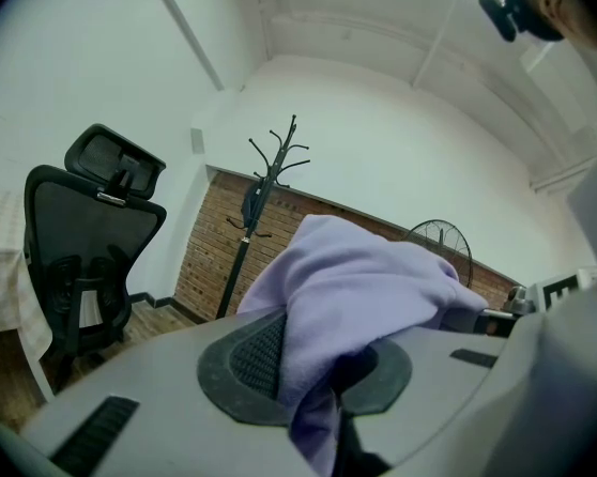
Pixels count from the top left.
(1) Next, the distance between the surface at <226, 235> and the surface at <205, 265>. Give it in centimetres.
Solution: About 34 cm.
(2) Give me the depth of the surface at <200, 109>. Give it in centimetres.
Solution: About 101 cm.
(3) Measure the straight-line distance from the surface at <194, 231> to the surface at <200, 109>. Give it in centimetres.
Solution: About 110 cm.
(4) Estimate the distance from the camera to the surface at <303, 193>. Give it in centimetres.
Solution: About 118 cm.
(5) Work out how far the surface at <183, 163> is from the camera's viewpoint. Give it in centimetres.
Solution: About 110 cm.
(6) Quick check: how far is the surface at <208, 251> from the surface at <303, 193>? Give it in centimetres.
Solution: About 97 cm.
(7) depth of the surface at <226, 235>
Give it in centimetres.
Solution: About 131 cm.
